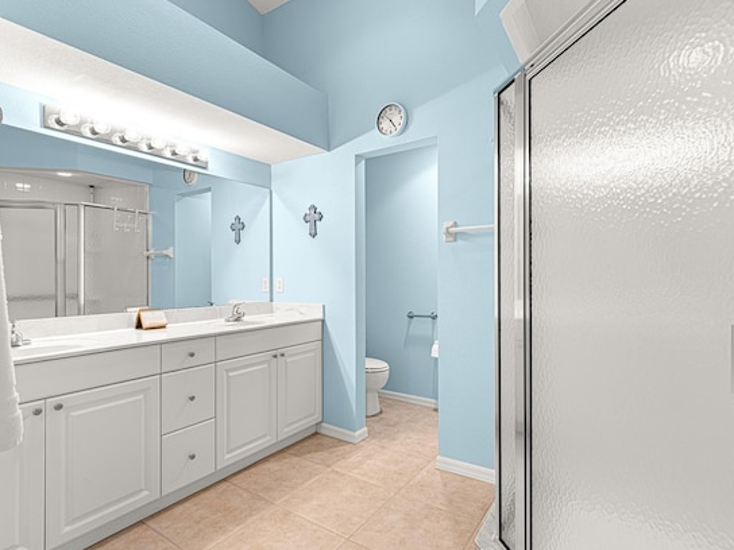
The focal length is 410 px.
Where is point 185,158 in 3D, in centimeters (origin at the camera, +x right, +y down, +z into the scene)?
(-118, -76, 266)

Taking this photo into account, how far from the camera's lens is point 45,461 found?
1555mm

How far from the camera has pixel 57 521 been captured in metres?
1.58

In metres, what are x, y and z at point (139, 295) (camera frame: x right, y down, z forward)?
(-1.33, 0.12, 2.40)

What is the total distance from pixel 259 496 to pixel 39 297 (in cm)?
147

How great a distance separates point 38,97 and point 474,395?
2725mm

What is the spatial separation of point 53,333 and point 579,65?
247cm

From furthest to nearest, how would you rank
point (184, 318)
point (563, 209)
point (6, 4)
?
1. point (184, 318)
2. point (6, 4)
3. point (563, 209)

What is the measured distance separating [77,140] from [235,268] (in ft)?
4.15

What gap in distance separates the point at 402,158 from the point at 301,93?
4.25ft

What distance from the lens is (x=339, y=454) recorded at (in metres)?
2.66

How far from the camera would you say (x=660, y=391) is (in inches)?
35.7

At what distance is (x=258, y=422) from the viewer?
2485mm

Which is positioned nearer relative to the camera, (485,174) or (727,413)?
(727,413)

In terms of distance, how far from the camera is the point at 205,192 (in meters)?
2.85

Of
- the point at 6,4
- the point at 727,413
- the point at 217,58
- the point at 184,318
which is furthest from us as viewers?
the point at 184,318

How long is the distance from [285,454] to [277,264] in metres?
1.37

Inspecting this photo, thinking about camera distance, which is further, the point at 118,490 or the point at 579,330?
the point at 118,490

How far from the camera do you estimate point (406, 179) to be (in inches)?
149

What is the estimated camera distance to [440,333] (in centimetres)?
248

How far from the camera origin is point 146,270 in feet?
8.01

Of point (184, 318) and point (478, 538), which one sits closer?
point (478, 538)

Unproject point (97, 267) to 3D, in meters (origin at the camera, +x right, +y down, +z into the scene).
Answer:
(-1.45, -0.04, 2.20)
